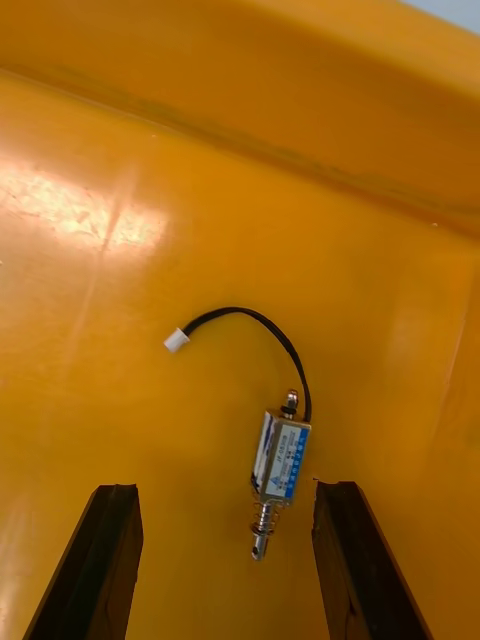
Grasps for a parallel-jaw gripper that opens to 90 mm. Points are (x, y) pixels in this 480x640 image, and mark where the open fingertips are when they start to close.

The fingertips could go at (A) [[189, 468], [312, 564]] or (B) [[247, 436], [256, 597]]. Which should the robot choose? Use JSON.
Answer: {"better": "A", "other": "finger_hits_object"}

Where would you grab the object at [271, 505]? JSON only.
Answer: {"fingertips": [[225, 456], [314, 476]]}

